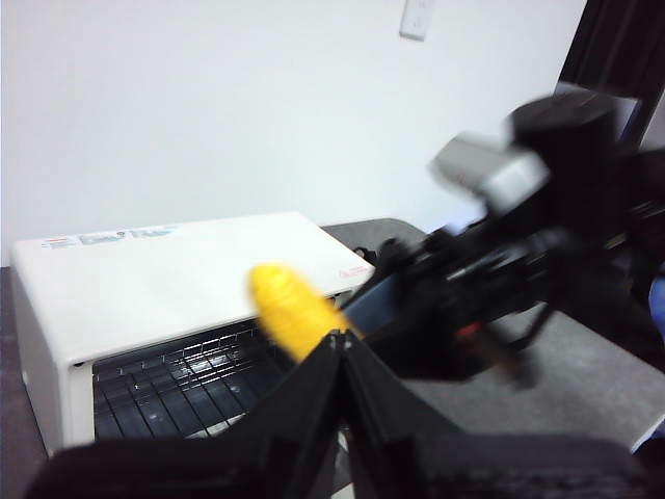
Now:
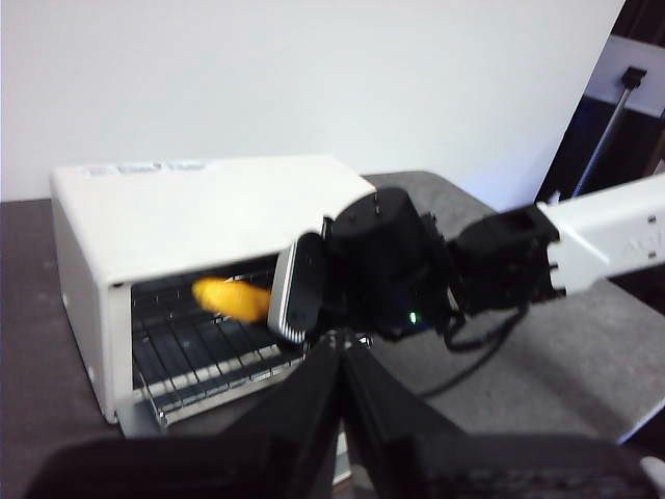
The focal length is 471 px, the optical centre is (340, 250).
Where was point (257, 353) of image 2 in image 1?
[224, 422]
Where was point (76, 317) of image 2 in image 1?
[35, 396]
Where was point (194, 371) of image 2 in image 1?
hidden
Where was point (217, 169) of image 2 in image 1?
[183, 235]
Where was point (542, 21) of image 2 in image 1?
[493, 77]
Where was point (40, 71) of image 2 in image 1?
[1, 141]
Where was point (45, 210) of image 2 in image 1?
[5, 282]
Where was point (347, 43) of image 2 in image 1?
[310, 104]
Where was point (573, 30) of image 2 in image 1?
[522, 84]
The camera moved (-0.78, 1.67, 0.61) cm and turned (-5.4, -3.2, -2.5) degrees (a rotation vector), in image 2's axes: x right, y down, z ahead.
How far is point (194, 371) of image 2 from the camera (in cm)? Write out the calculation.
Same point in image 1: hidden, so can't triangulate
Estimated depth ≈ 49.3 cm
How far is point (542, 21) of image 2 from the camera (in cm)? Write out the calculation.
Same point in image 1: (493, 77)
Lens distortion: small
Without the rotation = (493, 77) rotated by (5.4, 3.2, 2.5) degrees = (538, 28)
Disparity in y = 28 - 21 = 7 px, too small to triangulate
Estimated depth ≈ 120.5 cm
